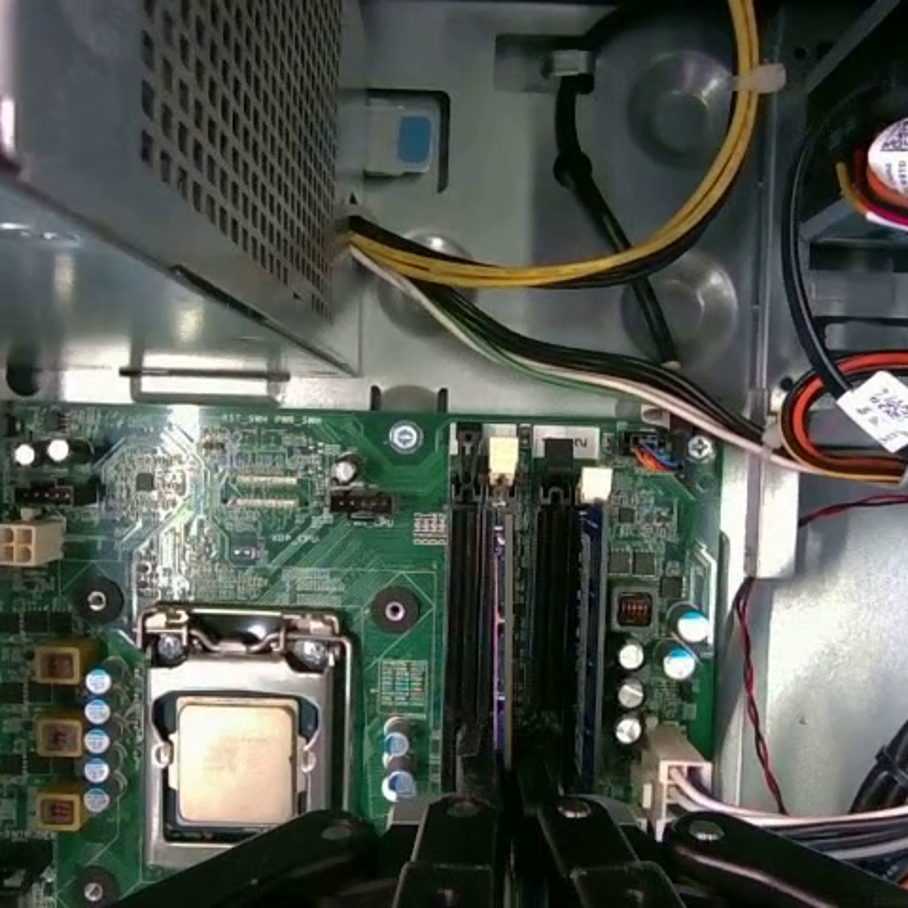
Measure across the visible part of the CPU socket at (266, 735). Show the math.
Real span ≈ 5.0 cm
Edges: (144, 735), (350, 735)
Span in pixels = 350 − 144 = 206 px
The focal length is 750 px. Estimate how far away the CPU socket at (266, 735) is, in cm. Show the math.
Distance = focal length × real span ÷ span in pixels = 750 × 5.0 ÷ 206 = 18.2 cm
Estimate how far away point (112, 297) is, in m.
0.086
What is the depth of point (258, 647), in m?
0.184
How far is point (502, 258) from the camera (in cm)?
19.4
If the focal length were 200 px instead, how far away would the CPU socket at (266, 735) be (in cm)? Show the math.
Distance = focal length × real span ÷ span in pixels = 200 × 5.0 ÷ 206 = 4.9 cm
